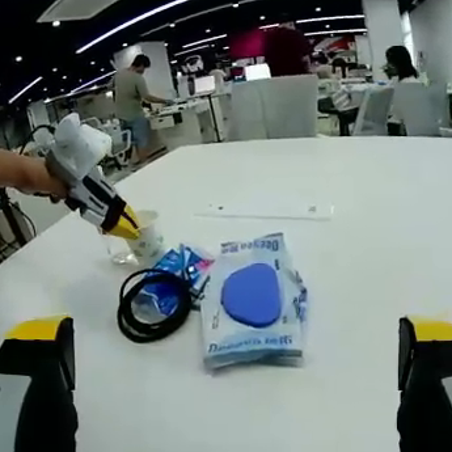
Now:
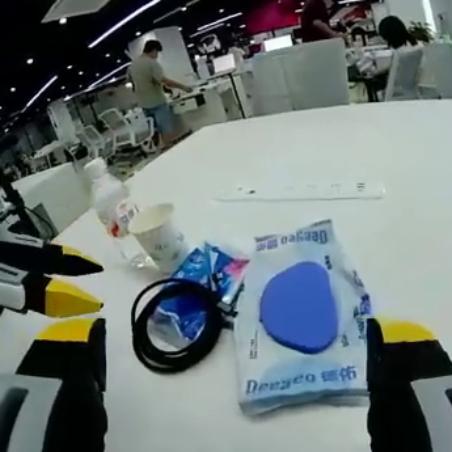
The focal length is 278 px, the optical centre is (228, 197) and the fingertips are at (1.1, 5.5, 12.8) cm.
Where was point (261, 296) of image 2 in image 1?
[222, 286]
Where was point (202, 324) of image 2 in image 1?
[175, 305]
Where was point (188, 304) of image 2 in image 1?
[165, 289]
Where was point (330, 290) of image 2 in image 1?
[277, 284]
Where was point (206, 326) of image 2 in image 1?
[178, 306]
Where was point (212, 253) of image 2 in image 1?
[186, 252]
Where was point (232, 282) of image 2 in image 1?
[200, 275]
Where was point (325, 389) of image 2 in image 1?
[267, 348]
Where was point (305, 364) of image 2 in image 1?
[254, 334]
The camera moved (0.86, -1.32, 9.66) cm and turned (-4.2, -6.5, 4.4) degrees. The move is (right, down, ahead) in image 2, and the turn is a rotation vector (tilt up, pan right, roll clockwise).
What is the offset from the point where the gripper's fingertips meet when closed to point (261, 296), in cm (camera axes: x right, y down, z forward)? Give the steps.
Match in image 1: (222, 286)
Lens distortion: small
With the camera's turn undone = (222, 286) rotated by (4.2, 6.5, -4.4) degrees = (259, 263)
Disparity in y = 263 - 296 = -33 px
Pixels from centre = 263 - 197 = 66 px
Depth = (focal length * move down - pixels from centre * move ahead) / disparity = (278 * (-1.32) - 66 * 9.66) / (-33) = (-366.96 - 637.56) / (-33) = -1004.52 / (-33) = 30.4 cm
Right of the camera: about 3.8 cm
Down from the camera: about 11.4 cm
From the fingertips = (right, down, depth) - fingertips = (3.8, 11.4, 30.4) - (1.1, 5.5, 12.8) = (2.7, 5.9, 17.6) cm
Between the fingers? no
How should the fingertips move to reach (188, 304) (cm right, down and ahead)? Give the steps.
Match in image 1: (165, 289)
Lens distortion: small
With the camera's turn undone = (165, 289) rotated by (4.2, 6.5, -4.4) degrees = (205, 269)
Disparity in y = 269 - 304 = -35 px
Pixels from centre = 269 - 197 = 72 px
Depth = (focal length * move down - pixels from centre * move ahead) / disparity = (278 * (-1.32) - 72 * 9.66) / (-35) = (-366.96 - 695.52) / (-35) = -1062.48 / (-35) = 30.4 cm
Right of the camera: about -4.7 cm
Down from the camera: about 12.4 cm
From the fingertips = (right, down, depth) - fingertips = (-4.7, 12.4, 30.4) - (1.1, 5.5, 12.8) = (-5.8, 6.9, 17.6) cm
Between the fingers? no
